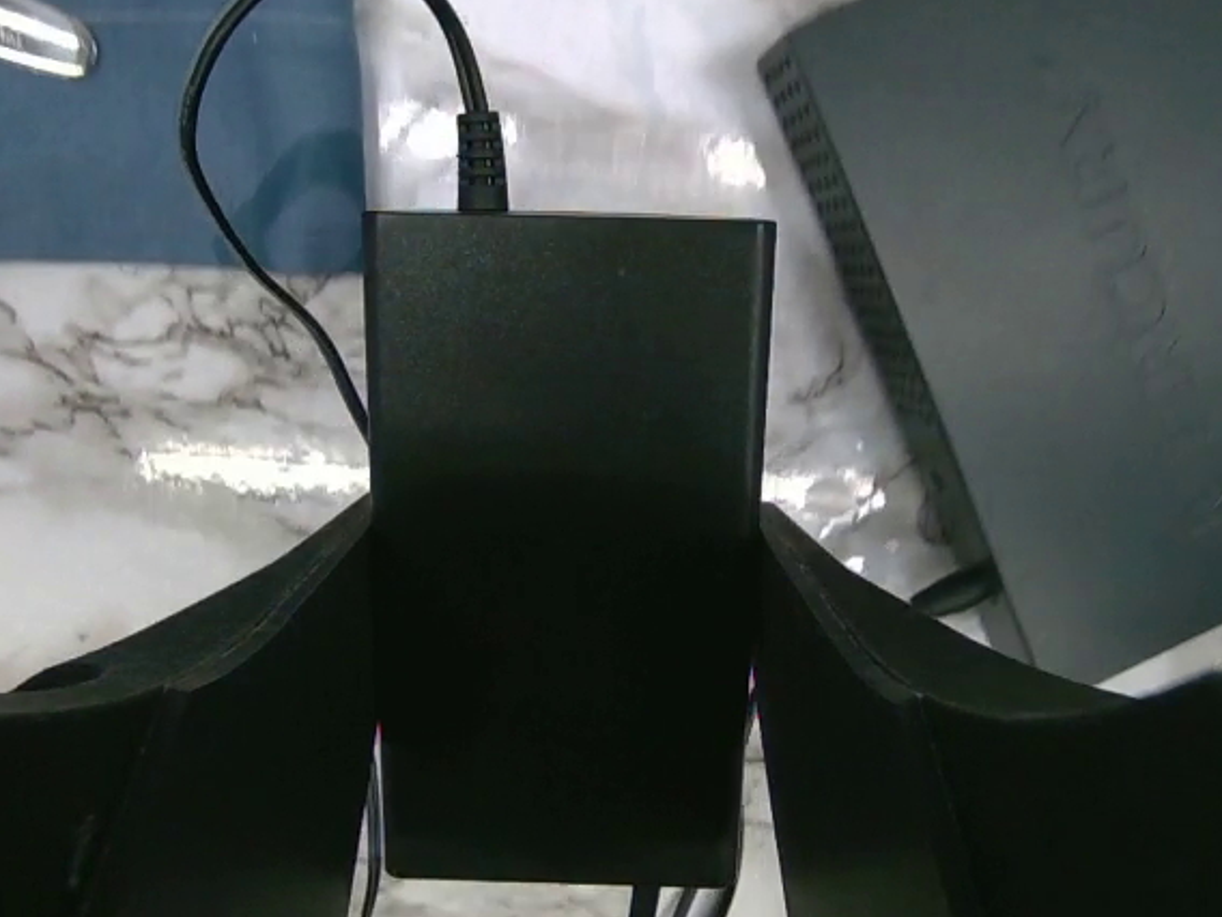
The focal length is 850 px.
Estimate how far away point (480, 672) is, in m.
0.125
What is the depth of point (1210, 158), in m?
0.171
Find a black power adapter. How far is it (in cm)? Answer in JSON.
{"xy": [571, 364], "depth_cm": 11.7}
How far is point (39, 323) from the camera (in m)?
0.183
